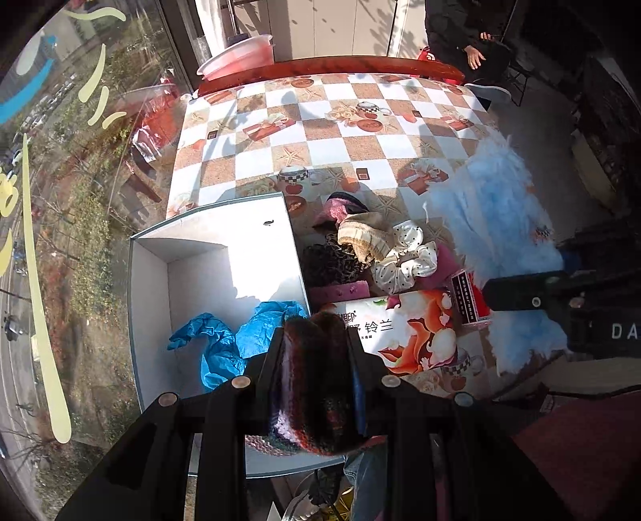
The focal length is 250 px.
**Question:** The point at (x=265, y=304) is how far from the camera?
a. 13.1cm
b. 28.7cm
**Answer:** b. 28.7cm

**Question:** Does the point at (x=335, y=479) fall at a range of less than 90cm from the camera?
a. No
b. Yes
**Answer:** b. Yes

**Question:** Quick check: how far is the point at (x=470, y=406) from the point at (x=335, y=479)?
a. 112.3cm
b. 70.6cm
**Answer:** b. 70.6cm

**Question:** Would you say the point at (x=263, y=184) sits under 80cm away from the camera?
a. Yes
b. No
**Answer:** a. Yes

